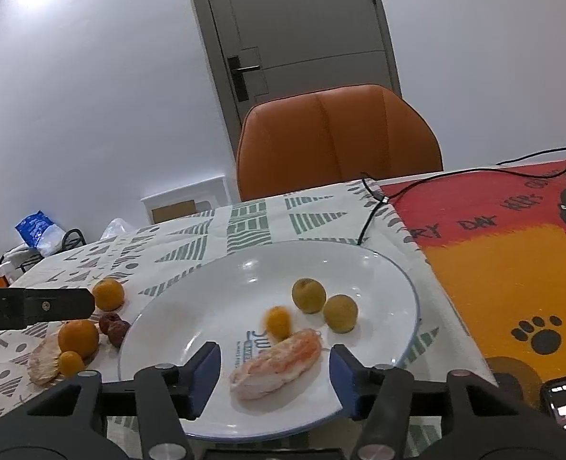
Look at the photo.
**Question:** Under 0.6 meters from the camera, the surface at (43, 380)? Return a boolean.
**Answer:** True

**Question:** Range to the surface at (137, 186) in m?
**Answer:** Roughly 1.79 meters.

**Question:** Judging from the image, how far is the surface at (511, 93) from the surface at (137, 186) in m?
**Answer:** Roughly 1.73 meters.

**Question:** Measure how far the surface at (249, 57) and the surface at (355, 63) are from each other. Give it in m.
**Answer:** Roughly 0.51 meters.

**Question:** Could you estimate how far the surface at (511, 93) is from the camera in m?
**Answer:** Roughly 0.78 meters.

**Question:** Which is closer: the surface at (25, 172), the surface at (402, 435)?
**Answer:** The surface at (402, 435).

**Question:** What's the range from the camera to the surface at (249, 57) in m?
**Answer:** Roughly 1.57 meters.

